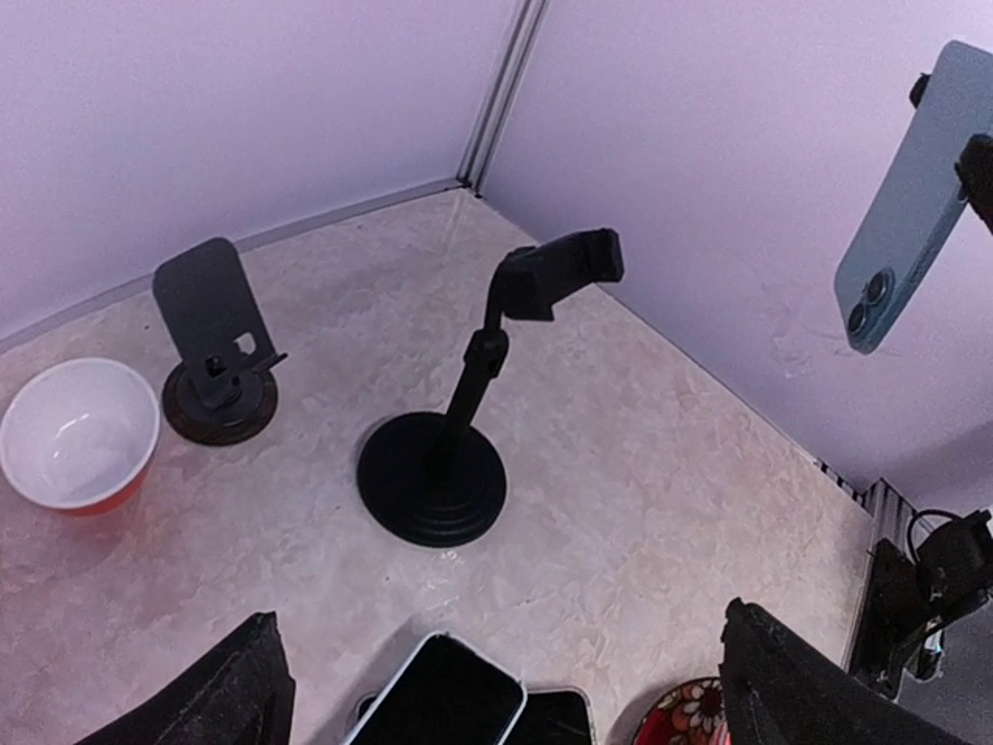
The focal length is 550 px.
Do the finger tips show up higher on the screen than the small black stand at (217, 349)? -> No.
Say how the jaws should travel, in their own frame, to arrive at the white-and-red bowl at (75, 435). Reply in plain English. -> The gripper should go 297 mm to the left, 86 mm down and 193 mm forward.
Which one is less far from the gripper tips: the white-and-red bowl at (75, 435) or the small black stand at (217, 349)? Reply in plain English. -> The small black stand is closer.
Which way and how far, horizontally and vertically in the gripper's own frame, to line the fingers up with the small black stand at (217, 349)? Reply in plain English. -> To center the small black stand at (217, 349) on the tool axis, the gripper moves 187 mm to the left and 46 mm down.
